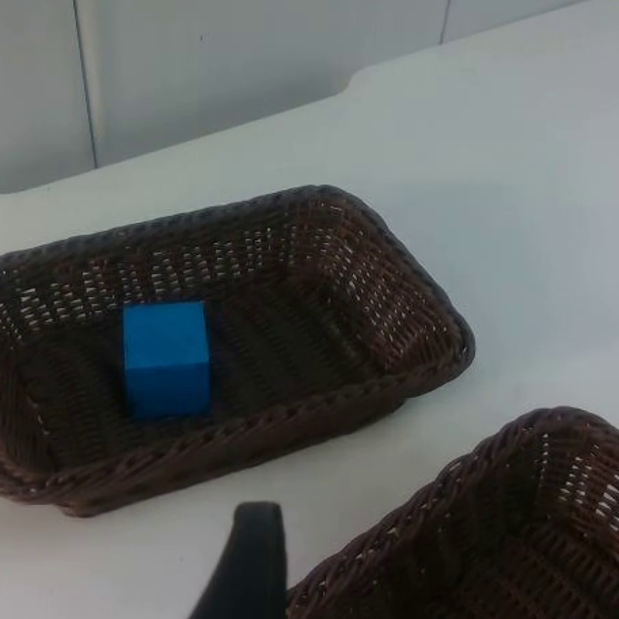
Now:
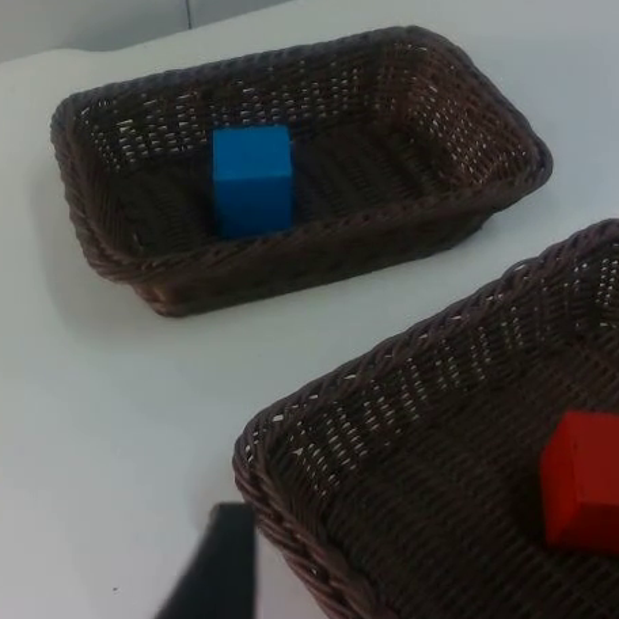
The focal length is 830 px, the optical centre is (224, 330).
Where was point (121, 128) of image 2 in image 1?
[23, 297]
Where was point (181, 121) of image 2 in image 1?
[88, 287]
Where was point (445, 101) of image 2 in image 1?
[361, 263]
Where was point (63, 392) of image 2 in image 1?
out of view
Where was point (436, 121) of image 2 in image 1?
[353, 282]
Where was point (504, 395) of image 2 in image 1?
[443, 605]
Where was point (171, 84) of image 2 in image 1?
[76, 252]
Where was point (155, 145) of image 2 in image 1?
[60, 313]
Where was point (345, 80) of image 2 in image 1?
[259, 240]
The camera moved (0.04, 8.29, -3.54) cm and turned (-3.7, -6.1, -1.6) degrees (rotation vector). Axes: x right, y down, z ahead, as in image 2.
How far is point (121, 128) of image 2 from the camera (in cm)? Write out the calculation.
Same point in image 1: (23, 297)
Lens distortion: small
Without the rotation = (23, 297) rotated by (3.7, 6.1, 1.6) degrees = (116, 240)
Shift in y = 240 - 128 = 112 px
Pixels from centre = 240 - 330 = -90 px
Depth = (focal length · move down - pixels from centre · move ahead) / shift = (830 · 8.29 - (-90) · (-3.54)) / 112 = (6880.7 - 318.6) / 112 = 6562.1 / 112 = 58.6 cm
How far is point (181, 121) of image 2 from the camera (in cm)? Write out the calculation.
Same point in image 1: (88, 287)
Lens distortion: small
Without the rotation = (88, 287) rotated by (3.7, 6.1, 1.6) degrees = (179, 231)
Shift in y = 231 - 121 = 110 px
Pixels from centre = 231 - 330 = -99 px
Depth = (focal length · move down - pixels from centre · move ahead) / shift = (830 · 8.29 - (-99) · (-3.54)) / 110 = (6880.7 - 350.46) / 110 = 6530.24 / 110 = 59.4 cm
